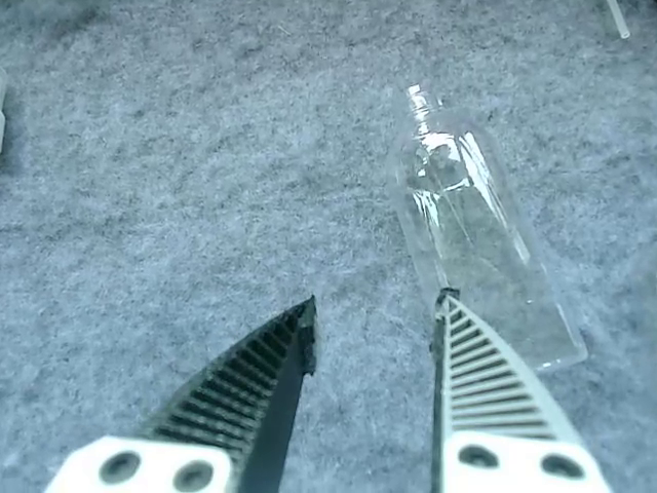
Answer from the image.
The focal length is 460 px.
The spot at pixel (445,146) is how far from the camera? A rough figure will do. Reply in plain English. Around 20 cm.
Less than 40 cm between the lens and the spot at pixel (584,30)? yes
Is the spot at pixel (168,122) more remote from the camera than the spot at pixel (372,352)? yes
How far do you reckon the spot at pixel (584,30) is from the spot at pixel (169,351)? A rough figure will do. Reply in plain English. approx 23 cm
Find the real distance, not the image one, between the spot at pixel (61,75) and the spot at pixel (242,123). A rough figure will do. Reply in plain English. I get 9 cm.
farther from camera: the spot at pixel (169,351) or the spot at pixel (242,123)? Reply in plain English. the spot at pixel (242,123)
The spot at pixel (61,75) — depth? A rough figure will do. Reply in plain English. Depth: 22 cm.
